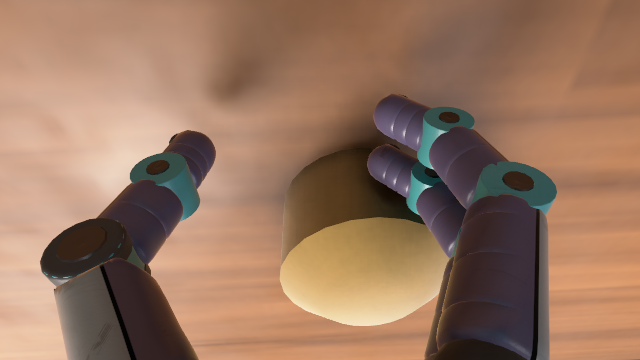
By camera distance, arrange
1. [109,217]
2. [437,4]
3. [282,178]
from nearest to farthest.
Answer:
[109,217], [437,4], [282,178]

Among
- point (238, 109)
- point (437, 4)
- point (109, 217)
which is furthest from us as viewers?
point (238, 109)

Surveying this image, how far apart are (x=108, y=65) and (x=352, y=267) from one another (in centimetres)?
10.9

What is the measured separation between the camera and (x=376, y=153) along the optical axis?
11.8 centimetres

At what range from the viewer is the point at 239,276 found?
7.90 inches

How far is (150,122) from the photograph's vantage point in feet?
0.433

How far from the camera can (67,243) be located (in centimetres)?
7.5

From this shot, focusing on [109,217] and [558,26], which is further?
[558,26]

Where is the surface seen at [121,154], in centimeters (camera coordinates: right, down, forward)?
(-8.2, -1.1, 14.1)

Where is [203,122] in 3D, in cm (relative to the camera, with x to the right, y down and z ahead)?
(-4.5, -2.2, 13.3)

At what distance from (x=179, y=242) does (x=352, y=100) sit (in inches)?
4.64

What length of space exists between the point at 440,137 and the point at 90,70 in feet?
0.387

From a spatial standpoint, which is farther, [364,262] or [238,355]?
[238,355]

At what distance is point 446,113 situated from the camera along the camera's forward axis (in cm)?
9.5

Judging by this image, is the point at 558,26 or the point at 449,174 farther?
the point at 558,26

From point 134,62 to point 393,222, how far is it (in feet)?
0.341

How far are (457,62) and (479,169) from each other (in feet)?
0.196

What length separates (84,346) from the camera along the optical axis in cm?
5.8

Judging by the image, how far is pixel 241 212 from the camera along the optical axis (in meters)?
0.166

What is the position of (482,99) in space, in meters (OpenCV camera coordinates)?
(0.063, -0.031, 0.131)

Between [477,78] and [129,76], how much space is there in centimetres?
12.5

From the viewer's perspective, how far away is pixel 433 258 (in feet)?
0.399

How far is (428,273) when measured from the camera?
123mm
